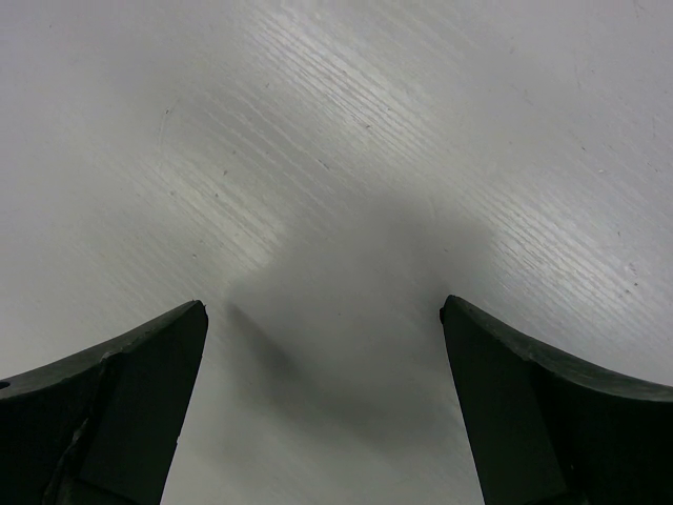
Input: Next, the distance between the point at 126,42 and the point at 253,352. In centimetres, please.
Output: 12.9 centimetres
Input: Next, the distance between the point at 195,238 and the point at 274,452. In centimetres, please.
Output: 9.4 centimetres
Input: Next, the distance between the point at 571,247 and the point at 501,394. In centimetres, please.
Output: 6.9 centimetres
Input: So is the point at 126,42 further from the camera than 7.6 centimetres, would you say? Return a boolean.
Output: True
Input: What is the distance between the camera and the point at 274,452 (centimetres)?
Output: 17.2 centimetres
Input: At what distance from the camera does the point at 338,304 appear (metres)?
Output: 0.158 metres
